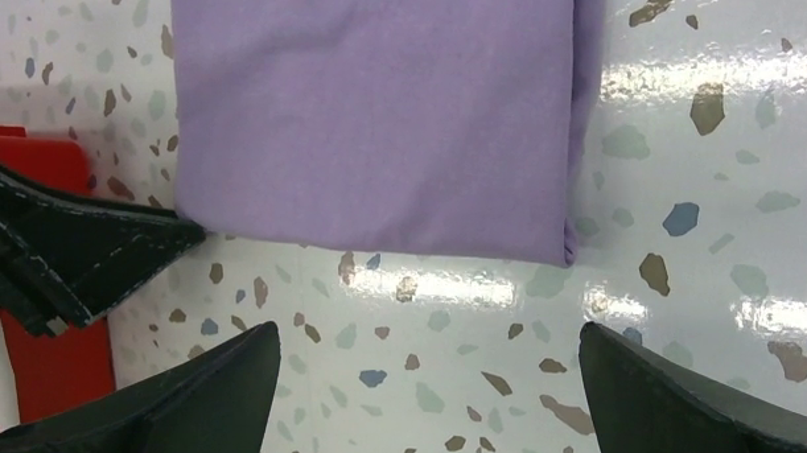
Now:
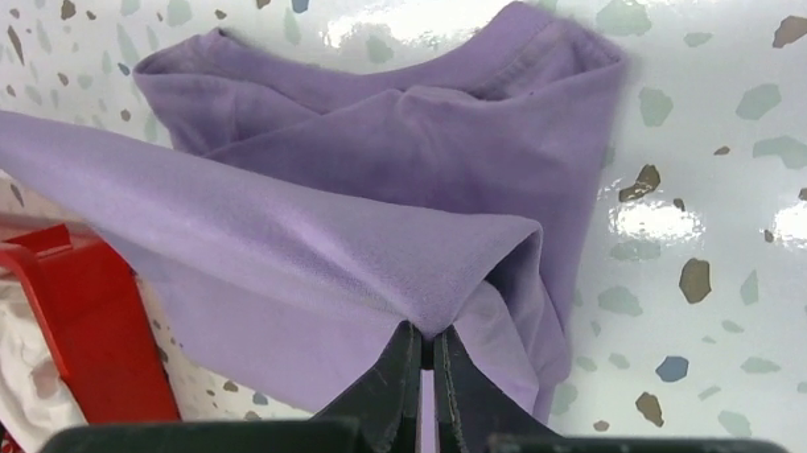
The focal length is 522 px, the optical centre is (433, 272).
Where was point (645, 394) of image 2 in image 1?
[650, 255]
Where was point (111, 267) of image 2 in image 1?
[67, 169]
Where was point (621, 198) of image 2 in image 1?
[631, 23]
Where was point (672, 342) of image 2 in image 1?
[682, 186]
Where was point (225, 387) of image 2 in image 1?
[171, 317]
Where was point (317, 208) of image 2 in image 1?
out of view
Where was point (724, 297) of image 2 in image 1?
[738, 123]
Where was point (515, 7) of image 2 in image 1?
out of view
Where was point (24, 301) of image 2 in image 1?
out of view
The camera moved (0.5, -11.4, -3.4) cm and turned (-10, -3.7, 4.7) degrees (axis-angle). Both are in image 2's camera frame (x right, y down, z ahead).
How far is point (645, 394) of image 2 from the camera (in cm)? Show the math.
In image 1: (650, 255)
Lens distortion: small
Corrected for the turn = (650, 255) rotated by (10, 3.7, -4.7) degrees = (691, 140)
Shift in y = 140 - 394 = -254 px
Pixels from centre = 140 - 272 = -132 px
Depth = (focal length · move down - pixels from centre · move ahead) / shift = (522 · (-11.4) - (-132) · (-3.4)) / (-254) = (-5950.8 - 448.8) / (-254) = -6399.6 / (-254) = 25.2 cm
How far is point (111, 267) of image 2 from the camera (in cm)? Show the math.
In image 1: (67, 169)
Lens distortion: small
Corrected for the turn = (67, 169) rotated by (10, 3.7, -4.7) degrees = (89, 107)
Shift in y = 107 - 267 = -160 px
Pixels from centre = 107 - 272 = -165 px
Depth = (focal length · move down - pixels from centre · move ahead) / shift = (522 · (-11.4) - (-165) · (-3.4)) / (-160) = (-5950.8 - 561) / (-160) = -6511.8 / (-160) = 40.7 cm
